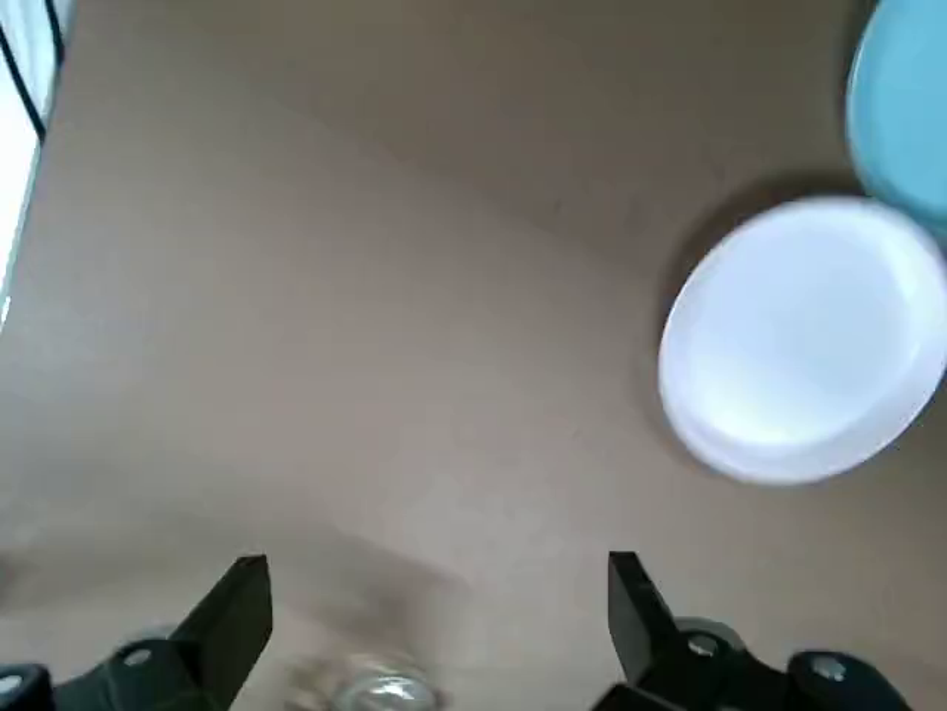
* **the white plate located at (804, 344) forward offset from the jaw tips along the gripper's pointing direction:** 226 mm
* **alignment offset from the tool axis to the light-blue lid:** right by 255 mm, then up by 171 mm
* **gripper aim correction toward the white plate located at (804, 344):** right by 224 mm, then up by 38 mm
* **gripper advance needed to reach the light-blue lid:** 200 mm
